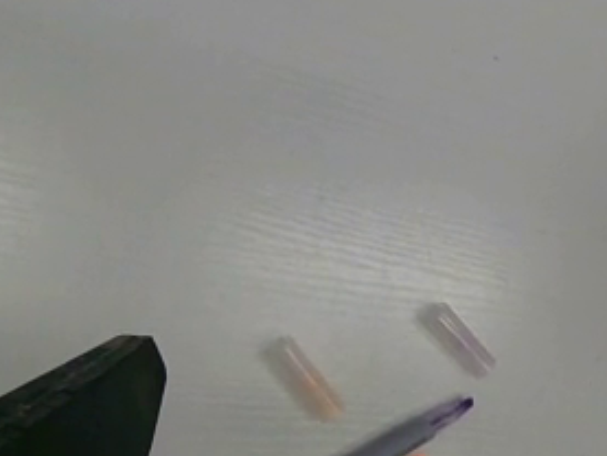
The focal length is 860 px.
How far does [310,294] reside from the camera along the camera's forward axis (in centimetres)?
36.7

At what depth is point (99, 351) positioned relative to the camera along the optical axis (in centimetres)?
13.9

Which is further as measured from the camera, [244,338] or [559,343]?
[559,343]

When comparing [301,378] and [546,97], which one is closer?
[301,378]

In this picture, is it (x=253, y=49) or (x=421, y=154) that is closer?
(x=253, y=49)

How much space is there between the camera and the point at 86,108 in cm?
34.1

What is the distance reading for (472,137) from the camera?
15.65 inches

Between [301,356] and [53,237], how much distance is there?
0.11m

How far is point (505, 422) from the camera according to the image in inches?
15.57

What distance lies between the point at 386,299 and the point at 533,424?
0.326 feet

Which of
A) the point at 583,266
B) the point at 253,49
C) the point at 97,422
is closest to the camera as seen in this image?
the point at 97,422

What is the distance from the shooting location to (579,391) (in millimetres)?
410

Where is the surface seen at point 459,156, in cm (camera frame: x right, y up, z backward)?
(7.3, 3.3, -39.5)

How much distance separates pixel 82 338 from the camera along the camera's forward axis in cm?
33.6

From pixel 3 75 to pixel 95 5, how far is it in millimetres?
44

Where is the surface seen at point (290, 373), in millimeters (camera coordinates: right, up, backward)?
(-5, -61, -362)

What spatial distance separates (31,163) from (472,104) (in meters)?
0.19

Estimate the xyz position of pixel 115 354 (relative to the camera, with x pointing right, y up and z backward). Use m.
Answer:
(-0.029, -0.020, -0.139)

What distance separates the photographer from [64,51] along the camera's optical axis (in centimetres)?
34.0

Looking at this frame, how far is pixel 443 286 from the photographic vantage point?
15.30 inches

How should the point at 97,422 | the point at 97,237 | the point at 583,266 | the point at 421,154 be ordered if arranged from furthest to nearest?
the point at 583,266 > the point at 421,154 > the point at 97,237 > the point at 97,422

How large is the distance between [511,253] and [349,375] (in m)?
0.10

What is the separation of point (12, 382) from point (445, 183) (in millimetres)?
199
